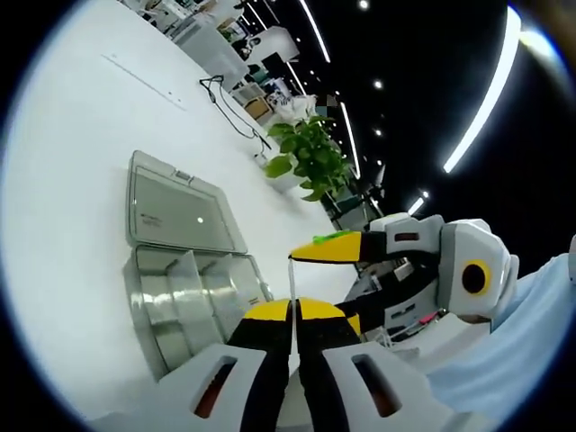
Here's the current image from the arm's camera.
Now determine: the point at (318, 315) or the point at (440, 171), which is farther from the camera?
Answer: The point at (440, 171).
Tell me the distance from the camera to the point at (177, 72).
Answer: 39.3 cm.
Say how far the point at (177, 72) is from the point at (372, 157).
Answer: 533.6 cm.
